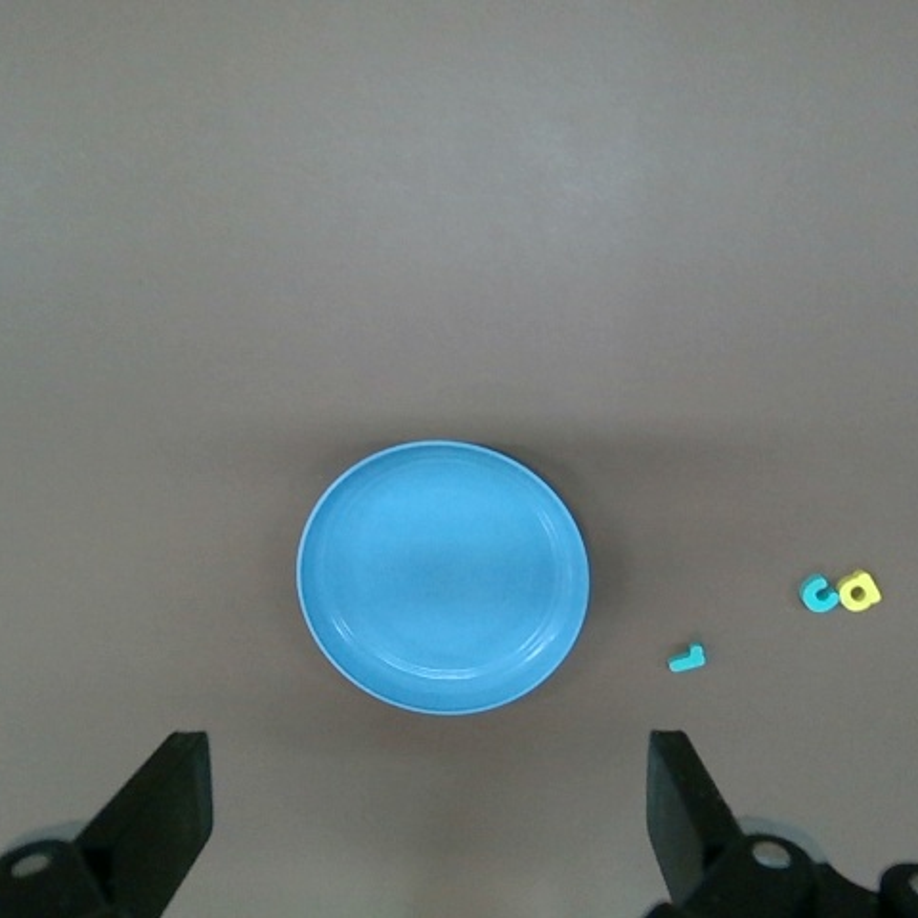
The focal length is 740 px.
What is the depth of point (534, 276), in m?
0.474
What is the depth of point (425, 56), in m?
0.447
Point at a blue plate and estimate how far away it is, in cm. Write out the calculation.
Location: (440, 555)
Edge pixels: (299, 578), (588, 578)
Size in pixels = 588 - 299 = 289 px
True size ≈ 19.6 cm
Distance = focal length × true size / size in pixels = 740 × 19.6 / 289 = 50.2 cm
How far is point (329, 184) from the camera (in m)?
0.467
